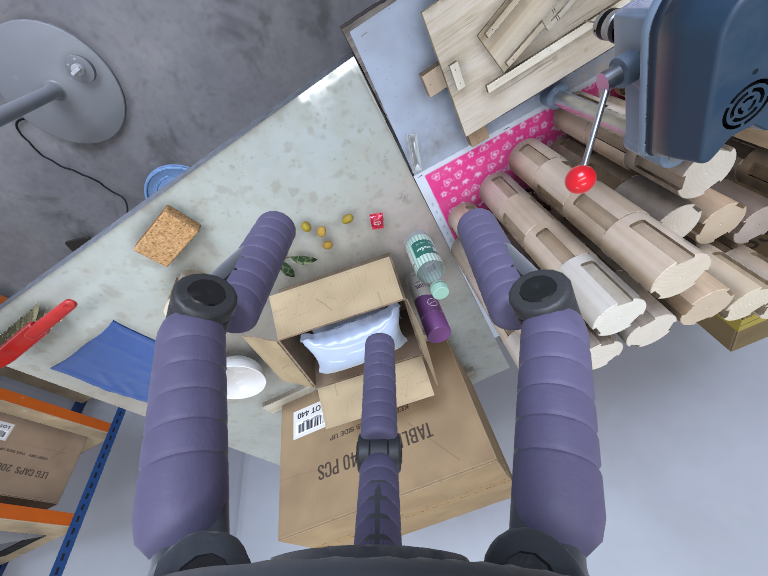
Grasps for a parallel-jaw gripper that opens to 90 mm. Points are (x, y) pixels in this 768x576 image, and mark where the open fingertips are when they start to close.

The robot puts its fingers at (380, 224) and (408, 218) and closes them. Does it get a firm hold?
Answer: No

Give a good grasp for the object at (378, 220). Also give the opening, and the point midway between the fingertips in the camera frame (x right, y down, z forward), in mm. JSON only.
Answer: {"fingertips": [[362, 226], [391, 214]], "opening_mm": 65, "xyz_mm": [-14, -141, 713]}

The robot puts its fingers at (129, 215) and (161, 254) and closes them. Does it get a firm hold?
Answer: No

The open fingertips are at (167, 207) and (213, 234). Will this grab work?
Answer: No

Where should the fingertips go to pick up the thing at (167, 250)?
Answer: [[145, 220], [190, 246]]

